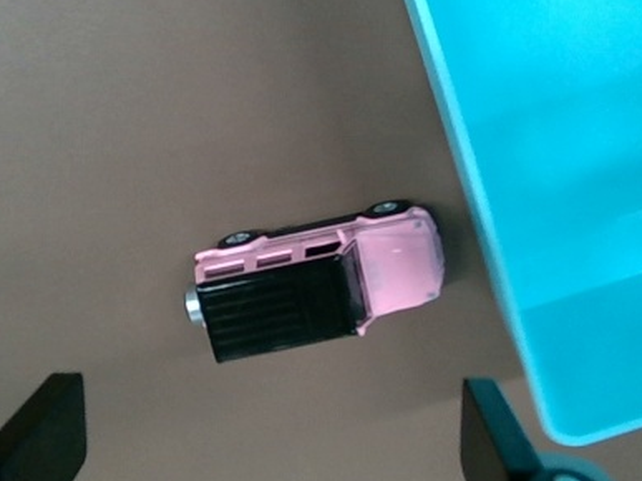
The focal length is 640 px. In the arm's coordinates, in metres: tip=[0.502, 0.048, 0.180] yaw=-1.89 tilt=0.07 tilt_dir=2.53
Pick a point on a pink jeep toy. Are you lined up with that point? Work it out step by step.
Pink jeep toy: at (296, 286)
Where the gripper would land: (304, 205)
Gap right in the image ≈ -0.003 m
Gap up in the image ≈ -0.027 m
Image right, in the arm's axes = (cos(yaw), sin(yaw)) = (cos(-1.89), sin(-1.89)) = (-0.314, -0.949)
Image up, in the arm's axes = (-sin(yaw), cos(yaw)) = (0.949, -0.314)
Move = gap right * image right + gap up * image up = -0.003 * (-0.314, -0.949) + (-0.027) * (0.949, -0.314) = (-0.025, 0.011) m
Target = tip + move = (0.502, 0.048) + (-0.025, 0.011) = (0.477, 0.059) m
Distance to move = sqrt((-0.025)^2 + 0.011^2) = 0.027 m
Lined up (within 0.02 m)? 0.027 >= 0.02, so no
